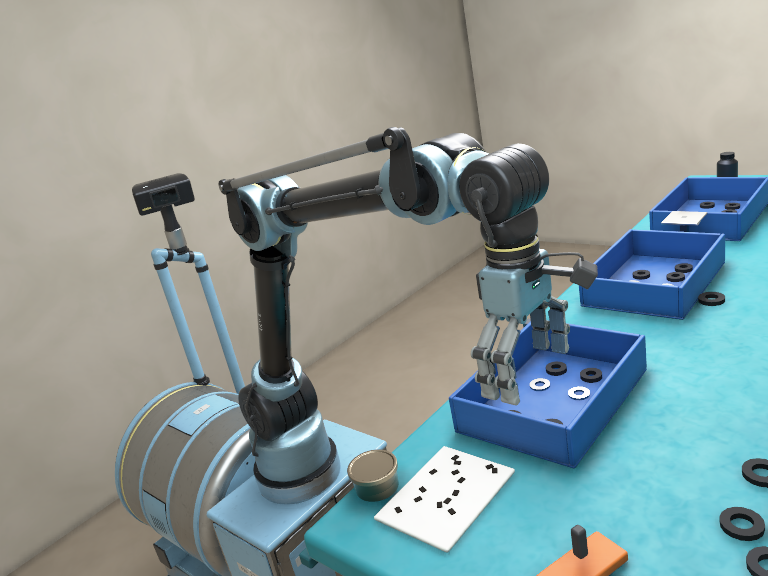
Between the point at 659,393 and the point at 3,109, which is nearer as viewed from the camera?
the point at 659,393

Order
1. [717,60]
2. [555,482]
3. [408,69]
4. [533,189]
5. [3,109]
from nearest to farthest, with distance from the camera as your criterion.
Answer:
[533,189], [555,482], [3,109], [717,60], [408,69]

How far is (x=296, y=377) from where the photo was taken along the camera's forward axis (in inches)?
53.76

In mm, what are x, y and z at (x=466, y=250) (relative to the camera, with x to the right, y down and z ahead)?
(553, -252, 4341)

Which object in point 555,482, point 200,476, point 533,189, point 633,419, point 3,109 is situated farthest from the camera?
point 3,109

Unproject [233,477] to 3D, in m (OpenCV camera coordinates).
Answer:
(-0.363, 0.457, 1.561)

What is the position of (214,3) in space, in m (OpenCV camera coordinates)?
(-0.711, -1.194, 2.716)

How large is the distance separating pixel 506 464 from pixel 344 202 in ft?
1.958

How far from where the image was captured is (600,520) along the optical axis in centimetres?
103.2

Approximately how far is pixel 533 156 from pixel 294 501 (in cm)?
102.5

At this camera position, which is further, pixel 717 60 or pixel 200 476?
pixel 717 60

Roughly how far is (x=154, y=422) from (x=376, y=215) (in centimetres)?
209.3

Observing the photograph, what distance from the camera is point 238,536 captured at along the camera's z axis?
55.95 inches

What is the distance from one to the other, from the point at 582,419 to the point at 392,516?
14.83 inches

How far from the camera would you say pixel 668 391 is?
130.5 cm

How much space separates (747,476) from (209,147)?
2.364 meters

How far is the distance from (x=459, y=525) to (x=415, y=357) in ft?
7.036

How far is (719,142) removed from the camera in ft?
11.131

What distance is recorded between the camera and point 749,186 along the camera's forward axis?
2.140m

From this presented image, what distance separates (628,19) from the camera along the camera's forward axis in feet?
11.241

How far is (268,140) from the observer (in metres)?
3.004

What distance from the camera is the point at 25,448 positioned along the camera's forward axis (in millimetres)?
2334
